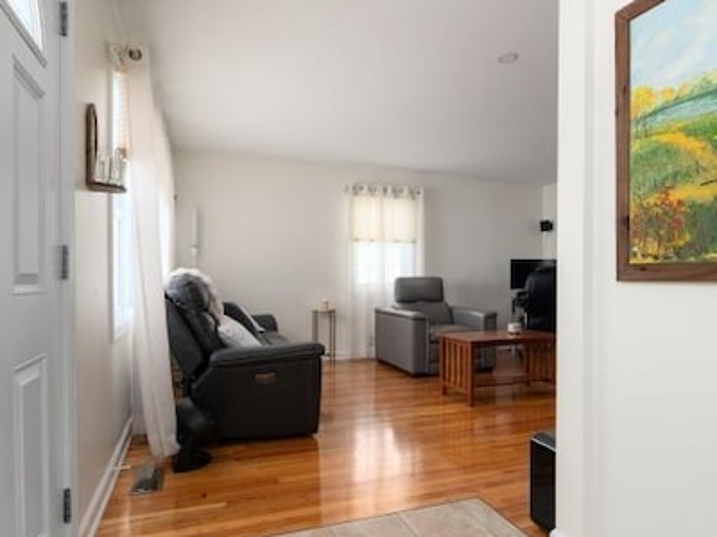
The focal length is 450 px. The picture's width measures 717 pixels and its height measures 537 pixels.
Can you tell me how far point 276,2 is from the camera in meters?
2.34

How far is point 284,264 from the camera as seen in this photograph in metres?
5.28

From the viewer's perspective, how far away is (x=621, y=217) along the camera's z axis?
4.52 ft

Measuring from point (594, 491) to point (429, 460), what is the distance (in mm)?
1088

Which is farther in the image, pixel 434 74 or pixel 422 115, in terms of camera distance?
pixel 422 115

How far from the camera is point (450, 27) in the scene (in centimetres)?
253

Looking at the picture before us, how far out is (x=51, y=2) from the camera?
1351 millimetres

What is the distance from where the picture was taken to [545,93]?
3.42 m

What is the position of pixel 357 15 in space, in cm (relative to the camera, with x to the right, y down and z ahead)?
(0, -134, 242)

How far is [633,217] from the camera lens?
135 centimetres

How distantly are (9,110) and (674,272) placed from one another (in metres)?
1.72

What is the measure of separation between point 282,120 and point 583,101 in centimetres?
300

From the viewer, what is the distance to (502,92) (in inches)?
134

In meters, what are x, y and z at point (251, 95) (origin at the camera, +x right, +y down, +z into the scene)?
(-0.81, -1.32, 3.50)

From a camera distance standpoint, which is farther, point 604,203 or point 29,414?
point 604,203

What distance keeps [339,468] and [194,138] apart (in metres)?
3.58

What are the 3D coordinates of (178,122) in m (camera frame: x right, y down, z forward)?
(-1.60, -1.30, 4.10)

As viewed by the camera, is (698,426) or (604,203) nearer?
(698,426)

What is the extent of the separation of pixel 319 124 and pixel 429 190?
7.36 ft

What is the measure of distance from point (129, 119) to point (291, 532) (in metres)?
2.15

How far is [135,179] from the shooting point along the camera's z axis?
7.83ft

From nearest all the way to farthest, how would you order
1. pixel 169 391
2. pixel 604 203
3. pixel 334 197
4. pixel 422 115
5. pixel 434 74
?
1. pixel 604 203
2. pixel 169 391
3. pixel 434 74
4. pixel 422 115
5. pixel 334 197

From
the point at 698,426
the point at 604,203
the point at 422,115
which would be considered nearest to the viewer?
the point at 698,426
